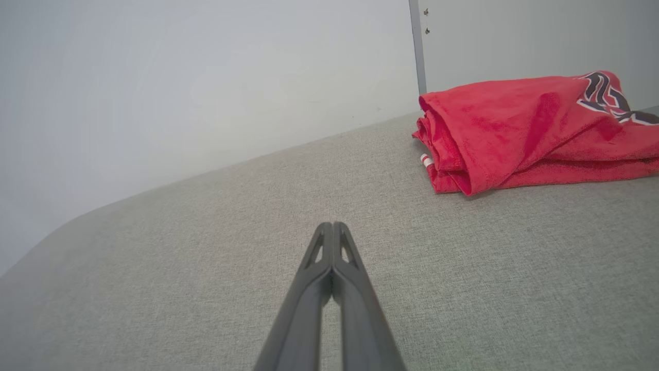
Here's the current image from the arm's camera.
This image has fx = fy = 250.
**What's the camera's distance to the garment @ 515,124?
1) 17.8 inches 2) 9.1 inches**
2)

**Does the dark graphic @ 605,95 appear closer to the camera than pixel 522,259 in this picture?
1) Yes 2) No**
2)

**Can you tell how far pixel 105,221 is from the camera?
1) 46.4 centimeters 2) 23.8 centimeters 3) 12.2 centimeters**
1)

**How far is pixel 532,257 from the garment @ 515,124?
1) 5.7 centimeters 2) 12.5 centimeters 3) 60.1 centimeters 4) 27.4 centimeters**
2)

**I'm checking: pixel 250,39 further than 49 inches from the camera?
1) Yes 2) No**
2)

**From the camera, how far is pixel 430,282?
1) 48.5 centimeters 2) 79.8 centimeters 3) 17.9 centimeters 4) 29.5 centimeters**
3)

